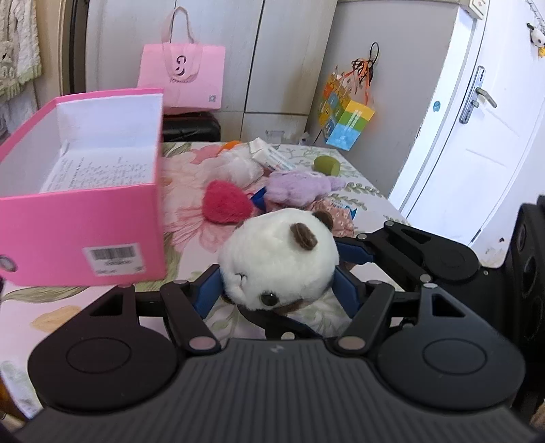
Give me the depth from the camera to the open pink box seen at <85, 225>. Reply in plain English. In camera coordinates, the open pink box seen at <85, 225> has a depth of 14.9 cm.
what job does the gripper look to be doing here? picking up or moving a soft item
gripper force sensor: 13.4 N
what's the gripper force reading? 13.4 N
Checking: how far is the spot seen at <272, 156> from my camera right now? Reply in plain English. In this image, the depth of the spot seen at <272, 156> is roughly 37.7 cm.
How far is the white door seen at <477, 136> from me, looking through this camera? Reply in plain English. From the look of it, the white door seen at <477, 136> is 69.9 cm from the camera.
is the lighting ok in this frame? yes, bright and even
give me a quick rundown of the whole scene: A black gripper is holding a round white item with brown patches over a table with a patterned cloth. A pink open-topped box is on the left, and a pile of red, purple and other coloured items sits behind the gripper. Grey panels with hanging bags and a white door are in the background.
